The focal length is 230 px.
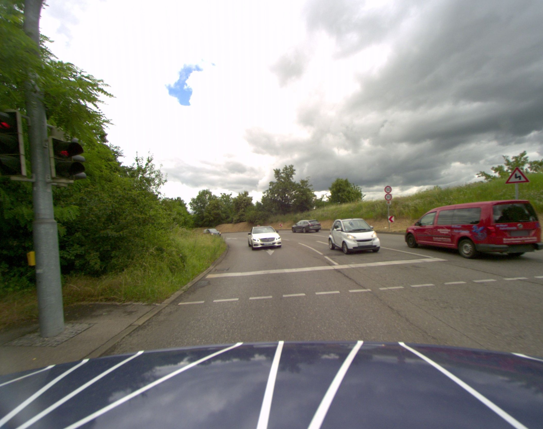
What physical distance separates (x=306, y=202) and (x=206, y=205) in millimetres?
28859

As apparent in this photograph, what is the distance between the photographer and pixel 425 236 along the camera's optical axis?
31.5ft

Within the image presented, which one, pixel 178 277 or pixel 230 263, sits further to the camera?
pixel 230 263

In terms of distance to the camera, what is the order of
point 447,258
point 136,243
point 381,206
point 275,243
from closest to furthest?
point 136,243, point 447,258, point 275,243, point 381,206

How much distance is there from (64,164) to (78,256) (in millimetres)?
2851

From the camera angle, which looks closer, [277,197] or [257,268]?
[257,268]

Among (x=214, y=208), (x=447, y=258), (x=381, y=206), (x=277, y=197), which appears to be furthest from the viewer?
(x=214, y=208)

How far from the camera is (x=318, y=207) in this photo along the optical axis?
146ft

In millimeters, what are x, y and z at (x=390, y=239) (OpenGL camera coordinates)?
(7550, -1545, -14371)

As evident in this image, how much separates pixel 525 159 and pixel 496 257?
116ft

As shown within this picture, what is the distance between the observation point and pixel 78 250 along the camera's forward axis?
5.60 meters

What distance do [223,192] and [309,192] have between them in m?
26.4

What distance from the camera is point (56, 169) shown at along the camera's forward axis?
11.1ft

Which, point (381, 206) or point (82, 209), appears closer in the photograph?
point (82, 209)

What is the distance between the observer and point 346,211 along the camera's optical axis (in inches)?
1199

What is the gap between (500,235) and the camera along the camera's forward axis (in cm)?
609

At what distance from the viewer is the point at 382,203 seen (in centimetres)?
2467

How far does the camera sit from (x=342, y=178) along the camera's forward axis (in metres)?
45.0

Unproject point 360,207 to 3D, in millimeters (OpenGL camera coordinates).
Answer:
(11187, 793, -28741)

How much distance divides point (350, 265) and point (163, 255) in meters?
5.93

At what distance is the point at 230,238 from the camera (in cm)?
3286

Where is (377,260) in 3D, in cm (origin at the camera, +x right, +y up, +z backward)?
(391, -169, -833)

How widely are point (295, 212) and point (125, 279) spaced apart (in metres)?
39.1
